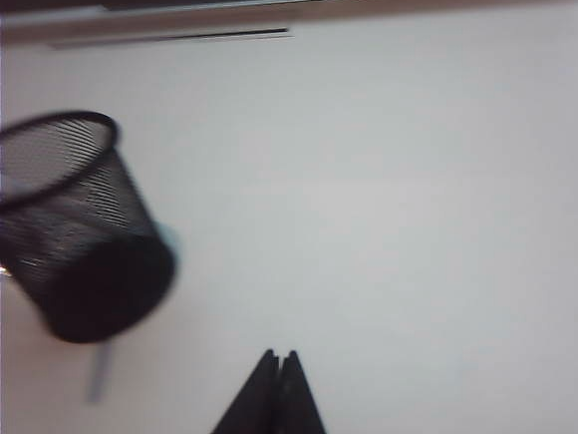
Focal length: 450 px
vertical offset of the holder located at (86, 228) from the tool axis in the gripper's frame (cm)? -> down by 5.5 cm
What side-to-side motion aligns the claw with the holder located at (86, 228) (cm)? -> left by 11.5 cm
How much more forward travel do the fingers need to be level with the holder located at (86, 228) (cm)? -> about 12.3 cm
